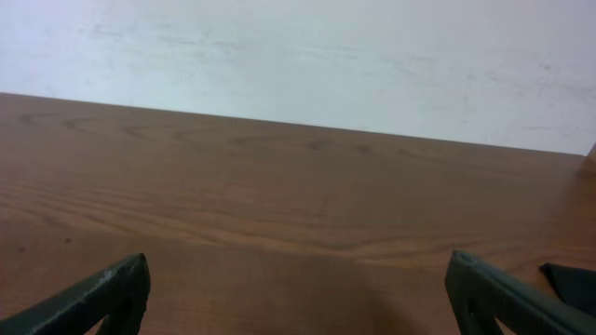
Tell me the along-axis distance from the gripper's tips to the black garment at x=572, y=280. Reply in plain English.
Only counting the approach direction, the black garment at x=572, y=280 is forward of the fingertip plane by 163 millimeters.
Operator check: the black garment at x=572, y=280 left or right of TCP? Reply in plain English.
Aligning the TCP with the black garment at x=572, y=280 requires a shift to the right.
